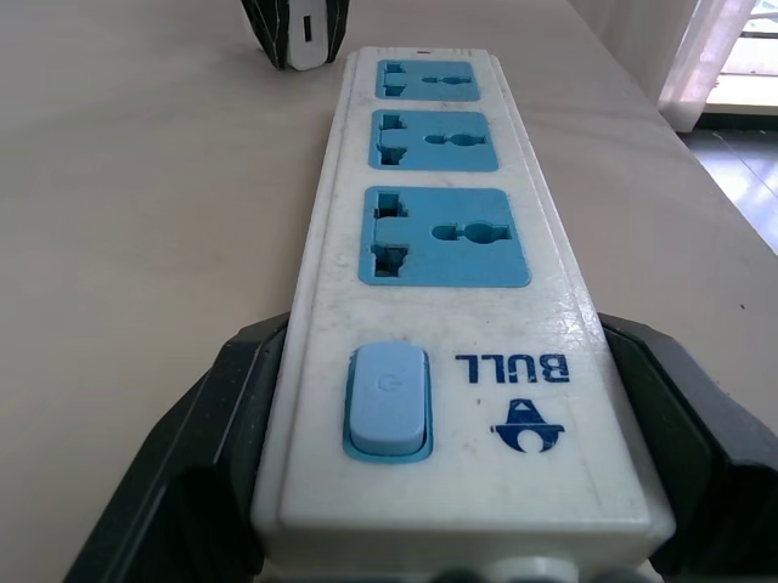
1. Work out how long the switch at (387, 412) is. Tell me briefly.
It's about 0.7 inches long.
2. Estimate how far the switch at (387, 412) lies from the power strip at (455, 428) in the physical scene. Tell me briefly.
About 0.4 inches apart.
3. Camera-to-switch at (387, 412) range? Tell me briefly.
About 2.7 inches.
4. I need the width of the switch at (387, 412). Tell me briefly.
Close to 0.4 inches.
